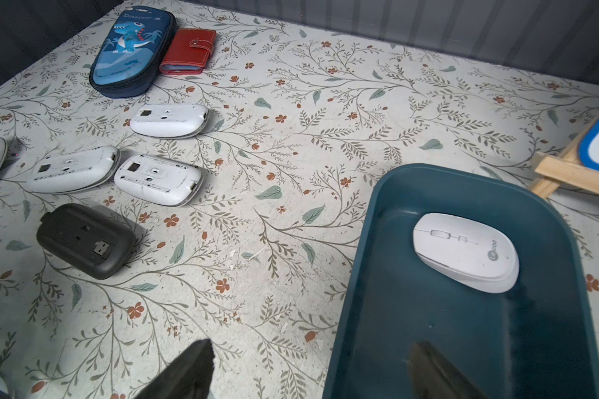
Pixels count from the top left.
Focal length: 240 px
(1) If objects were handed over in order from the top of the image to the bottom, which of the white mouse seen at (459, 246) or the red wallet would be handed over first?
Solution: the red wallet
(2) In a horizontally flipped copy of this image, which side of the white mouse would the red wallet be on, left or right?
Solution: right
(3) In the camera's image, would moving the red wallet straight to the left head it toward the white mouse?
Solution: no
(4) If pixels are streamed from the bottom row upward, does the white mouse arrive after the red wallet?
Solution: no
